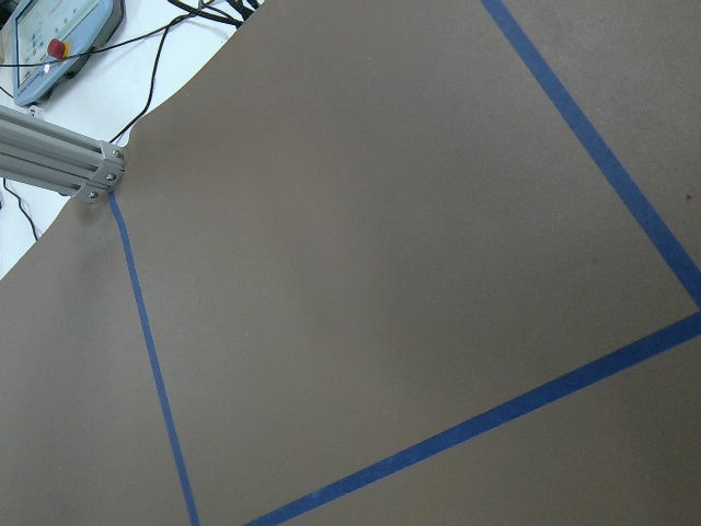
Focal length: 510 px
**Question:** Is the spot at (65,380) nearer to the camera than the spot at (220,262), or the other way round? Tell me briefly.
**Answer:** the spot at (220,262)

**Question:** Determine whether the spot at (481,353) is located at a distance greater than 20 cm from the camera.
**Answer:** yes

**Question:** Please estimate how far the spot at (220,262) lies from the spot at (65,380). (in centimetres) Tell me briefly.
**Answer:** About 25.2 cm apart.

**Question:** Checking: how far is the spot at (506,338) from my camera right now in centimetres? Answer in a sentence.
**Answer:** I'd say 29.9 cm.

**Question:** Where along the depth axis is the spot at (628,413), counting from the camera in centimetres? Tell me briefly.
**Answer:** 26.1 cm from the camera.

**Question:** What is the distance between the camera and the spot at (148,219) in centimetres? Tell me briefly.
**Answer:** Estimated at 50.5 cm.

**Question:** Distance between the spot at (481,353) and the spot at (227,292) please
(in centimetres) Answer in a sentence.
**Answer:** That's roughly 22.4 cm.

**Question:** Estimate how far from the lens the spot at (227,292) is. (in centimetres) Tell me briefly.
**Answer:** 43.1 cm.

